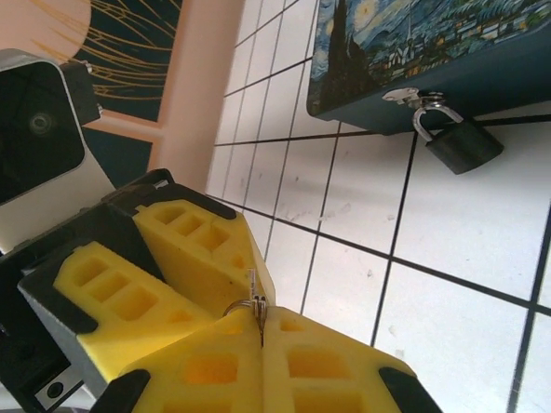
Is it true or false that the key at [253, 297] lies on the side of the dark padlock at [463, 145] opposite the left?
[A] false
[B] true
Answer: [A]
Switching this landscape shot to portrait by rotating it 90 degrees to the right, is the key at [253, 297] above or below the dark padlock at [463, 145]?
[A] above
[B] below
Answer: [A]
